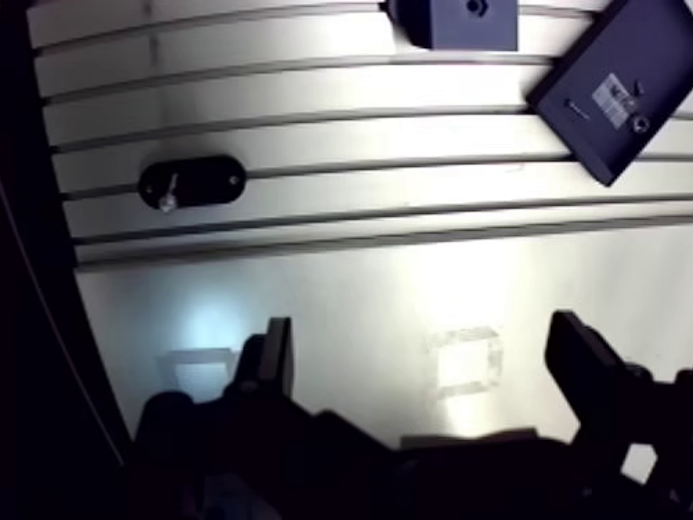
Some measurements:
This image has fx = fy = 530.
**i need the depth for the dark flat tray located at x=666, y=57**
465 millimetres

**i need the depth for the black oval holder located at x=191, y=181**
474 millimetres

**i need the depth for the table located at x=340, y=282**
538 millimetres

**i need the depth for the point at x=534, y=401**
639 millimetres

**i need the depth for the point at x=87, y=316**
541 millimetres

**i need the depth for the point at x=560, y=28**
453 millimetres

